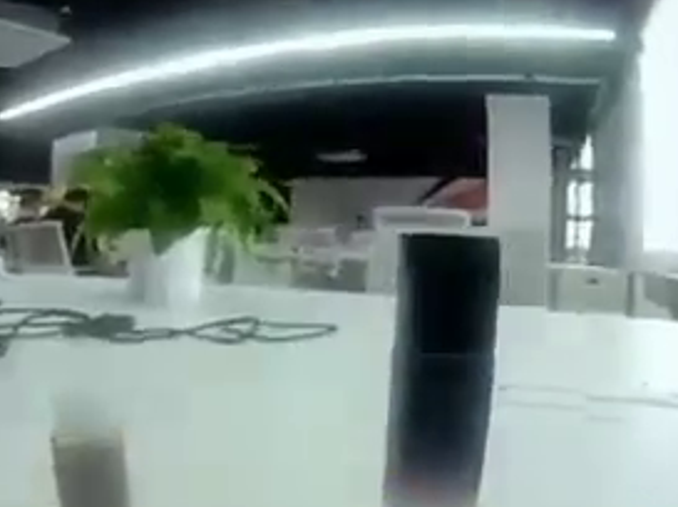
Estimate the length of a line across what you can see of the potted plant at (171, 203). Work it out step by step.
Physical span ≈ 24.3 cm
Opposite edges: (122, 242), (235, 153)
Span in the image = √((235 - 122)² + (242 - 153)²) = 144 px
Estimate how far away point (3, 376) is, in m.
0.416
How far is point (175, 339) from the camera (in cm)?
61.2
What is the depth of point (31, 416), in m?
0.326
